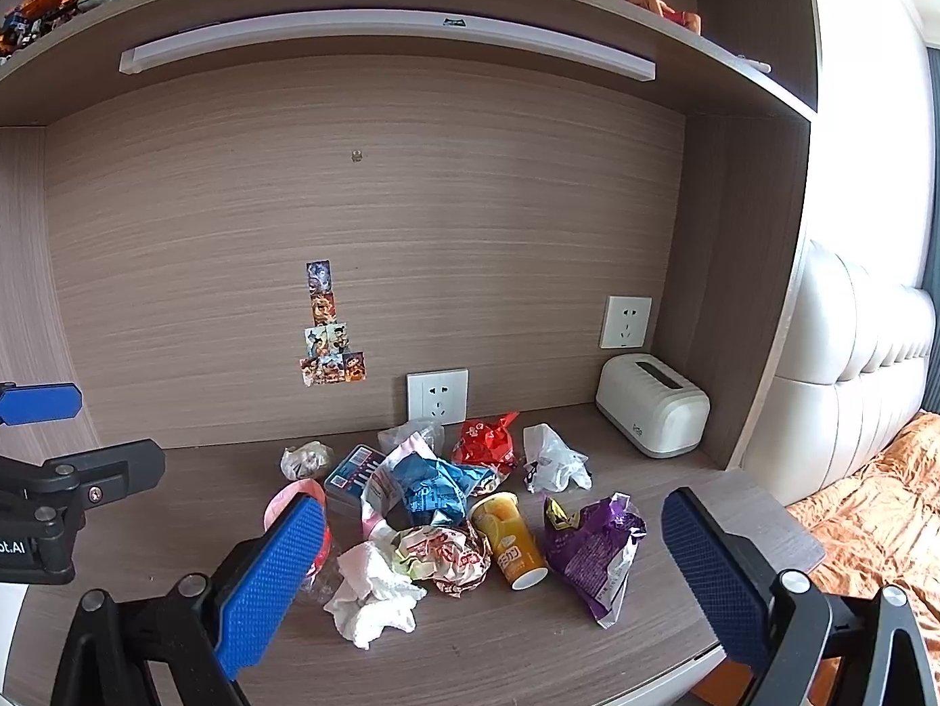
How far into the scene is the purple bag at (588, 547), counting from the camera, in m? Somewhere near 0.352m.
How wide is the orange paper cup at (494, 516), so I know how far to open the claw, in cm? That'd be about 3.9cm.
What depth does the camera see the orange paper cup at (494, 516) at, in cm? It's about 38.7cm away.
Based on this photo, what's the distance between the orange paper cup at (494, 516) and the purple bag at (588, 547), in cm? It's about 9.5cm.
